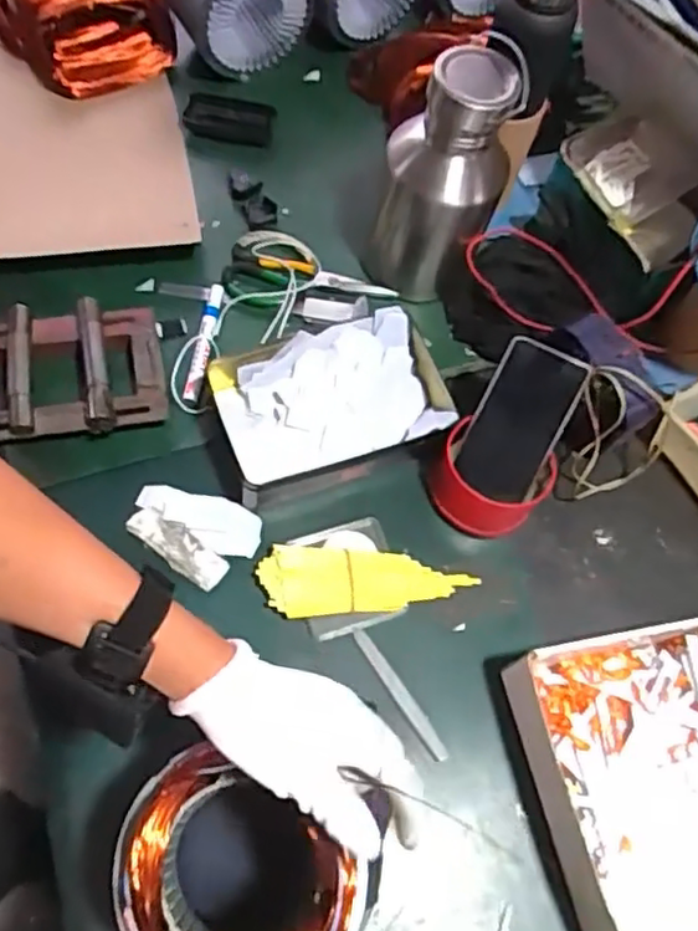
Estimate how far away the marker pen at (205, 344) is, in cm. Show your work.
Edge pixels: (219, 284), (189, 405)
Actual size across the view ≈ 13.0 cm
Size in pixels = √((219 − 189)² + (405 − 284)²) = 125 px
Focal length ≈ 770 px
Distance from the camera = focal length × actual size / size in pixels = 770 × 13.0 / 125 = 80.1 cm
